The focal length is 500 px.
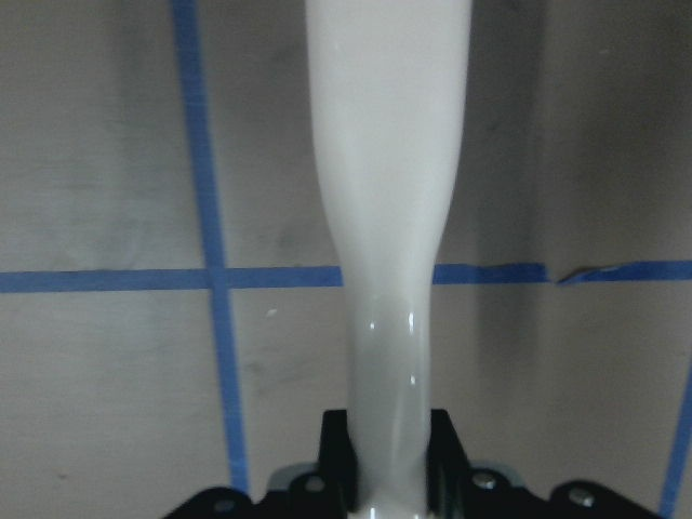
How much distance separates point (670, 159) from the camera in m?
0.219

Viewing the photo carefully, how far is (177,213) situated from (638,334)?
0.227 m

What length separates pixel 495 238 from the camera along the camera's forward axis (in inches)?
8.98

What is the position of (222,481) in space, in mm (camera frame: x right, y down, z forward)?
(-70, 121, 267)

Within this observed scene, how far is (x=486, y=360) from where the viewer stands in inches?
9.78

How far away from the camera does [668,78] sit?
8.21 inches

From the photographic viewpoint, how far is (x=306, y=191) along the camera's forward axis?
21.9 centimetres

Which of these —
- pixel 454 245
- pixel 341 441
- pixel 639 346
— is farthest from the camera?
pixel 639 346

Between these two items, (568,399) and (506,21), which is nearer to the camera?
(506,21)

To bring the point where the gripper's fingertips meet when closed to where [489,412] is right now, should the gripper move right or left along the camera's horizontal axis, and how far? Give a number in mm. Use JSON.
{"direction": "right", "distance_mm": 60}

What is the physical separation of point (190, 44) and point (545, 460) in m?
0.267

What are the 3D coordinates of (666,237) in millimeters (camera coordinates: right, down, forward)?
(146, -9, 231)

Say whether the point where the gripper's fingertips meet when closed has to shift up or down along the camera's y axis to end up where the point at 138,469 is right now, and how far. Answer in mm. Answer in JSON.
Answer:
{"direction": "down", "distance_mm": 53}

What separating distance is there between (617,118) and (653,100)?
0.016 m

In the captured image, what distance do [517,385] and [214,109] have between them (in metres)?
0.195

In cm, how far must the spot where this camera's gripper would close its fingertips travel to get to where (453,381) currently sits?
10.0

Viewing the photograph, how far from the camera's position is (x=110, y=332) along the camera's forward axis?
0.237m

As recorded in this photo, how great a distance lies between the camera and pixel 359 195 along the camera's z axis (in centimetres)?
12.5

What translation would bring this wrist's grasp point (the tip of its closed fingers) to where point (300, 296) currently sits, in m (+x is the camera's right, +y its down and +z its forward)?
(-0.035, -0.041, 0.075)

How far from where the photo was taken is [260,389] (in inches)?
9.82

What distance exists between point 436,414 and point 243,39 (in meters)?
0.158

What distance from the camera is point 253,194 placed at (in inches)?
8.59

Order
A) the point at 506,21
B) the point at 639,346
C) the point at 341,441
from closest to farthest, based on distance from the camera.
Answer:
the point at 341,441, the point at 506,21, the point at 639,346

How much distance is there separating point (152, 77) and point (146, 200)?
0.052 meters

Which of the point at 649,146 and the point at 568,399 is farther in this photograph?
the point at 568,399

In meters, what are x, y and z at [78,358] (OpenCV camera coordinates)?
(-0.133, 0.049, 0.241)

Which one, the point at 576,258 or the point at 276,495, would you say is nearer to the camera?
the point at 276,495
